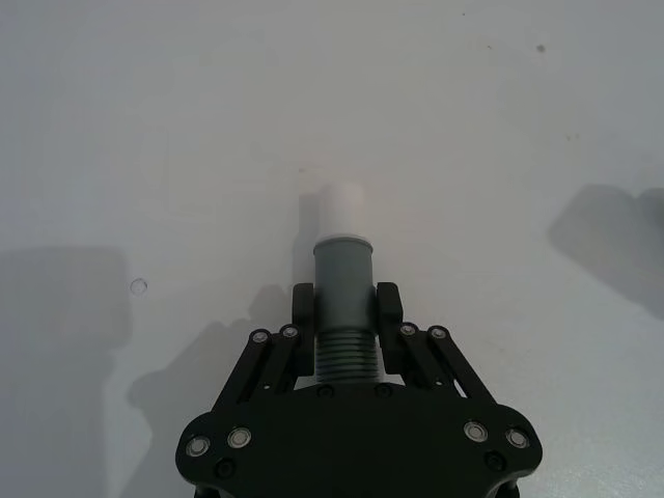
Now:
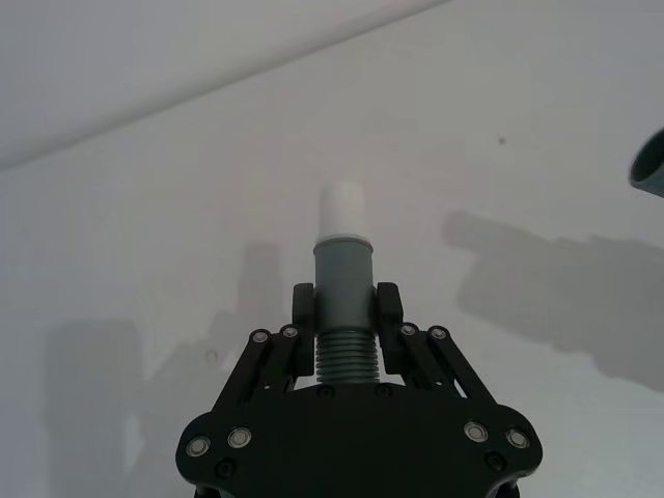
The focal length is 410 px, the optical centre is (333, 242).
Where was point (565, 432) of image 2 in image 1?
[575, 408]
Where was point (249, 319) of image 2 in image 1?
[189, 265]
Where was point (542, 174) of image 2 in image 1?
[554, 107]
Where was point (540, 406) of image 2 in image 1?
[545, 377]
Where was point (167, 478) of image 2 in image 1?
[70, 469]
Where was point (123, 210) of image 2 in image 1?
[27, 122]
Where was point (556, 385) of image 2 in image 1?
[565, 353]
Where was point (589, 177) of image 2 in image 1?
[608, 113]
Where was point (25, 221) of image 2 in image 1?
out of view
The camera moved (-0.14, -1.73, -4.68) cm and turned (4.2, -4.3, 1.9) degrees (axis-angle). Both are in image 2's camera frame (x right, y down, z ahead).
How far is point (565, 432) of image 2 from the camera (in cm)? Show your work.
Same point in image 1: (575, 408)
Lens distortion: small
Corrected for the turn = (575, 408) rotated by (-4.2, 4.3, -1.9) degrees = (634, 444)
Parallax in x = 634 - 565 = 69 px
Pixels from centre = 634 - 333 = 301 px
Depth = (focal length * move right - pixels from centre * move ahead) / parallax = (410 * (-0.14) - 301 * (-4.68)) / 69 = (-57.4 - (-1408.68)) / 69 = 1351.28 / 69 = 19.6 cm
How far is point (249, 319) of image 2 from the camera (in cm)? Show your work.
Same point in image 1: (189, 265)
Lens distortion: small
Corrected for the turn = (189, 265) rotated by (-4.2, 4.3, -1.9) degrees = (223, 299)
Parallax in x = 223 - 249 = -26 px
Pixels from centre = 223 - 333 = -110 px
Depth = (focal length * move right - pixels from centre * move ahead) / parallax = (410 * (-0.14) - (-110) * (-4.68)) / (-26) = (-57.4 - 514.8) / (-26) = -572.2 / (-26) = 22.0 cm
